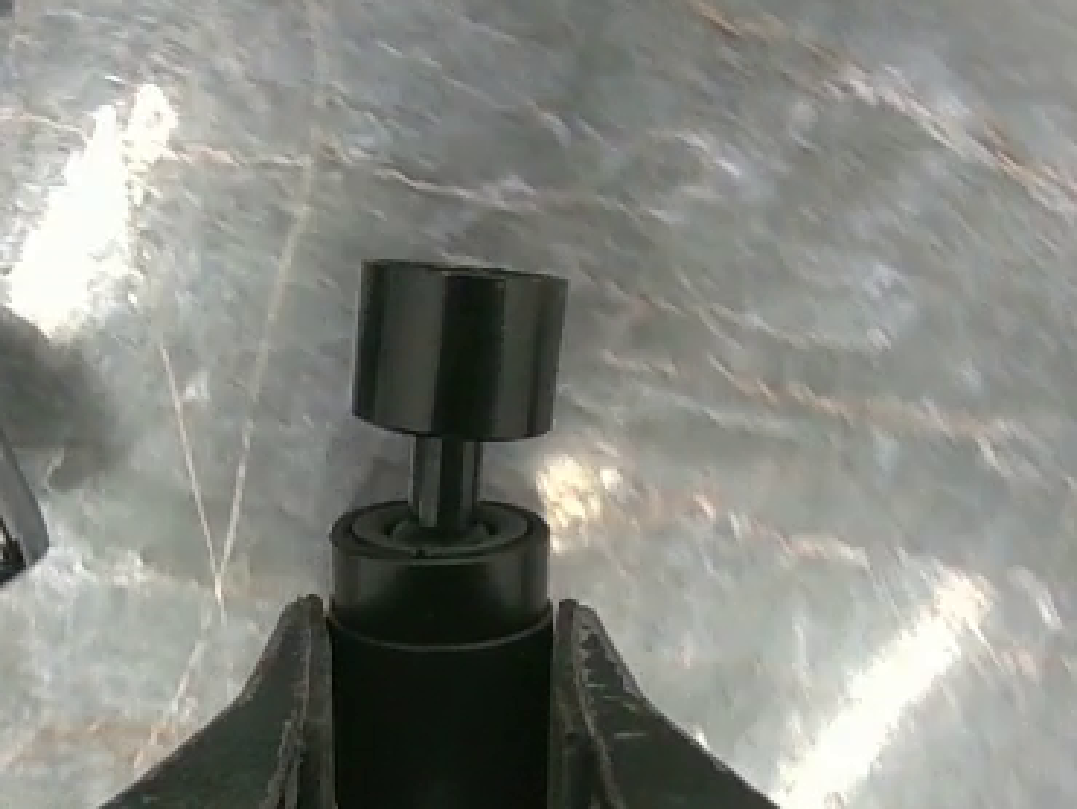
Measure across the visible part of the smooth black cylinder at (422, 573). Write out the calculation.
True size: about 2.5 cm
Opposite edges: (331, 570), (547, 578)
Apparent size = sqrt((547 - 331)^2 + (578 - 570)^2) = 216 px
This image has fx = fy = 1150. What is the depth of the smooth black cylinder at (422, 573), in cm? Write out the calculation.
Depth = focal length * true size / apparent size = 1150 * 2.5 / 216 = 13.3 cm
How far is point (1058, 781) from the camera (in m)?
0.186
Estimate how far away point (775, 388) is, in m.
0.159
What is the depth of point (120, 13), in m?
0.136
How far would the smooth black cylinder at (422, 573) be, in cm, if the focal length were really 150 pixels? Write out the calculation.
Depth = focal length * true size / apparent size = 150 * 2.5 / 216 = 1.7 cm
